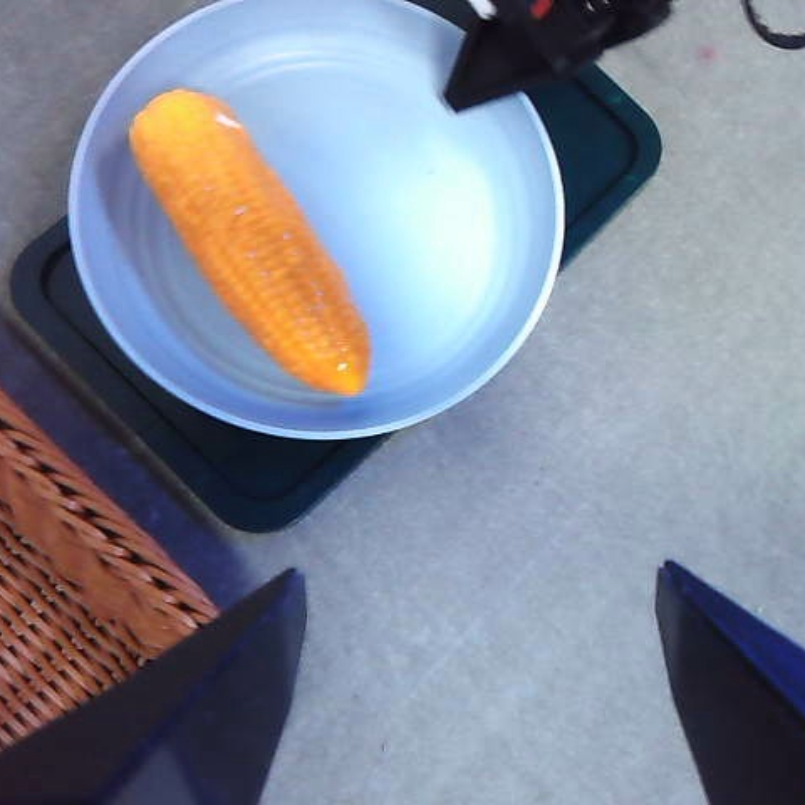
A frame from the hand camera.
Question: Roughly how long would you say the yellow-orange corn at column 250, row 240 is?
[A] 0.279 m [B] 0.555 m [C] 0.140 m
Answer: [C]

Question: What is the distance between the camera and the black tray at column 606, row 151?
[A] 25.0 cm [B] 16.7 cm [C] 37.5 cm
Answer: [C]

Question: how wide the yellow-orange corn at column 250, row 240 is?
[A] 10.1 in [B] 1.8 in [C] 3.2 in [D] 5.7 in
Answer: [B]

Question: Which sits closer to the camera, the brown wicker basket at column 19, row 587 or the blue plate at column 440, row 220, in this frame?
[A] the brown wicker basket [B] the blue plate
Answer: [A]

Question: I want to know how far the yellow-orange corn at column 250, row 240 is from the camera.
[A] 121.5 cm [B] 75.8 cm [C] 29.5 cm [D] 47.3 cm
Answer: [C]

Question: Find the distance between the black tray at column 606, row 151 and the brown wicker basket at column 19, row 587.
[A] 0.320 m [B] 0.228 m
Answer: [A]

